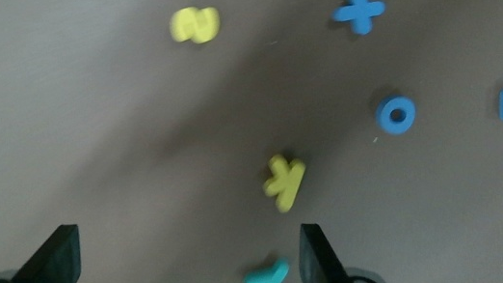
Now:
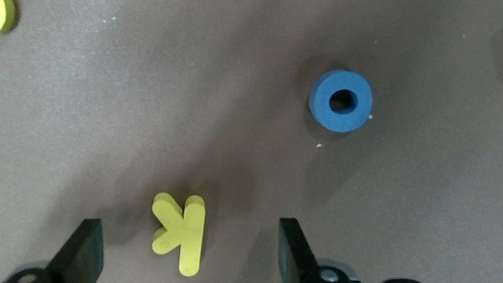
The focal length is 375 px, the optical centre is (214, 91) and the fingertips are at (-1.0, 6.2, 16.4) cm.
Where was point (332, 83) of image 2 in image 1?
[394, 103]
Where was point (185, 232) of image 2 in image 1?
[288, 183]
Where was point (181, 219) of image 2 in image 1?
[287, 174]
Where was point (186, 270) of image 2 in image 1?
[282, 209]
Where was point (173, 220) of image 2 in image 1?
[282, 175]
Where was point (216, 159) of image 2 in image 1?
[314, 138]
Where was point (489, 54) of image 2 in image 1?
[484, 99]
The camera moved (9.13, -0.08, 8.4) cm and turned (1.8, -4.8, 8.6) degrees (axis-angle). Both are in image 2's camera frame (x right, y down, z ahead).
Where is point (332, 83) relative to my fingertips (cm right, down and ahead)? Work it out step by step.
Match in image 1: (394, 103)
Lens distortion: small
Corrected for the turn = (394, 103) rotated by (-1.8, 4.8, -8.6) degrees = (435, 85)
Shift in x = 435 - 332 = 103 px
Pixels from centre = 435 - 214 = 221 px
Depth = (focal length · move right - pixels from centre · move ahead) / shift = (375 · 9.13 - 221 · 8.4) / 103 = (3423.75 - 1856.4) / 103 = 1567.35 / 103 = 15.2 cm
Right of the camera = (x - centre x) · depth / focal length = (332 - 214) · 15.2 / 375 = 4.8 cm
Down from the camera = (y - centre y) · depth / focal length = (83 - 91) · 15.2 / 375 = -0.3 cm
From the fingertips = (right, down, depth) - fingertips = (4.8, -0.3, 15.2) - (-1.0, 6.2, 16.4) = (5.8, -6.5, -1.2) cm
Between the fingers? no
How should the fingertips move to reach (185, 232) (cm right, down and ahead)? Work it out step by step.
Match in image 1: (288, 183)
Lens distortion: small
Corrected for the turn = (288, 183) rotated by (-1.8, 4.8, -8.6) degrees = (336, 183)
Shift in x = 336 - 185 = 151 px
Pixels from centre = 336 - 214 = 122 px
Depth = (focal length · move right - pixels from centre · move ahead) / shift = (375 · 9.13 - 122 · 8.4) / 151 = (3423.75 - 1024.8) / 151 = 2398.95 / 151 = 15.9 cm
Right of the camera = (x - centre x) · depth / focal length = (185 - 214) · 15.9 / 375 = -1.2 cm
Down from the camera = (y - centre y) · depth / focal length = (232 - 91) · 15.9 / 375 = 6.0 cm
From the fingertips = (right, down, depth) - fingertips = (-1.2, 6.0, 15.9) - (-1.0, 6.2, 16.4) = (-0.2, -0.2, -0.5) cm
Between the fingers? yes
